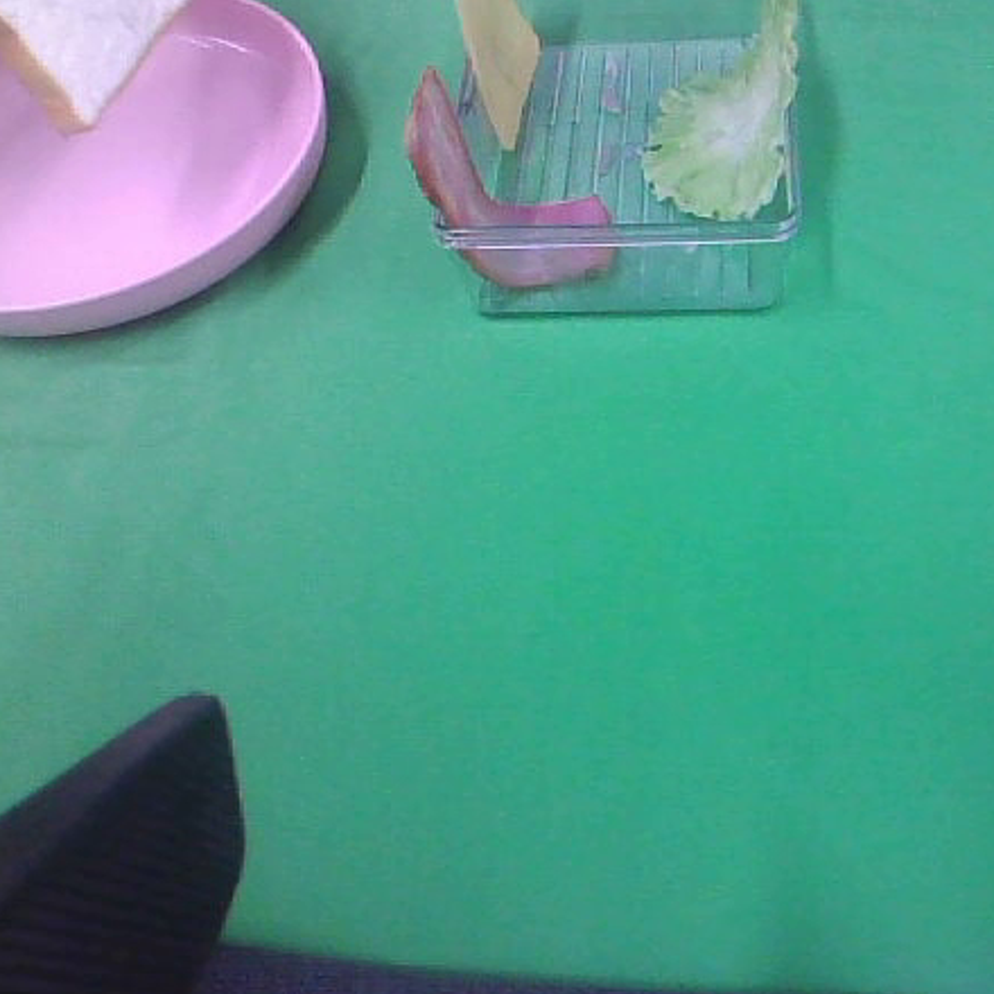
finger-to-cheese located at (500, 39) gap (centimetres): 43.2
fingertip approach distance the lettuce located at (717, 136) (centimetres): 40.5
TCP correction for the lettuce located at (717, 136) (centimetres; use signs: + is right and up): (+4.0, +3.0)
